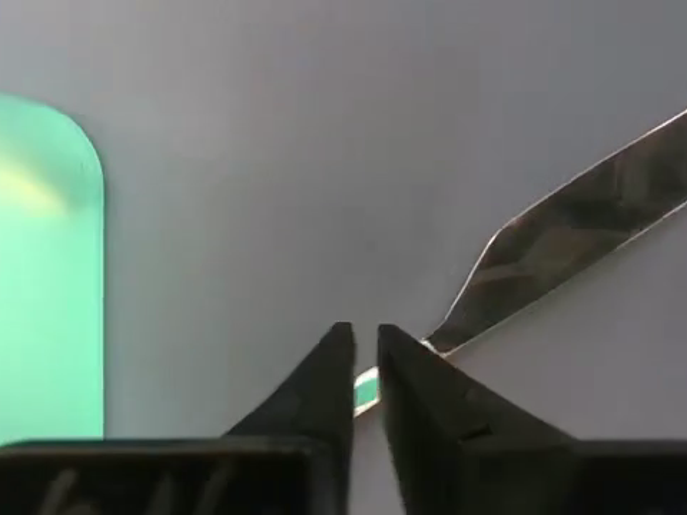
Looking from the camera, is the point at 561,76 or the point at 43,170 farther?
the point at 43,170

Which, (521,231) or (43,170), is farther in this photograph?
(43,170)

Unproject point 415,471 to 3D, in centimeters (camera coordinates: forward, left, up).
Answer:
(7.6, -1.2, -3.5)

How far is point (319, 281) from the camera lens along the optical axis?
0.398 feet

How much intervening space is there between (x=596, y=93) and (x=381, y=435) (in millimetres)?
100

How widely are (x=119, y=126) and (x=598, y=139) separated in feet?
0.376

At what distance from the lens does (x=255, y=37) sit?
104 millimetres

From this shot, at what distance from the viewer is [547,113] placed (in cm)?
9.5

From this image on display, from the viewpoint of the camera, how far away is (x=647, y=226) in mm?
97

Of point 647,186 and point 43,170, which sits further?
point 43,170

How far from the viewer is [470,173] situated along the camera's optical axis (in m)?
0.103

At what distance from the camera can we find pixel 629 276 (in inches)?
3.99

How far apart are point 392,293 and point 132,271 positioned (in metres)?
0.078

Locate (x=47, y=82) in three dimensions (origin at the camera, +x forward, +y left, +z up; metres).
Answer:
(0.122, 0.081, 0.048)

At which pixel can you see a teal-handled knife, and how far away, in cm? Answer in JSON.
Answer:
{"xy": [606, 193], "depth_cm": 9.7}

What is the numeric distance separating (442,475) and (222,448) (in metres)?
0.041

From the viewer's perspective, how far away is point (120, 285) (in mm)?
140

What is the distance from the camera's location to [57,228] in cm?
13.6
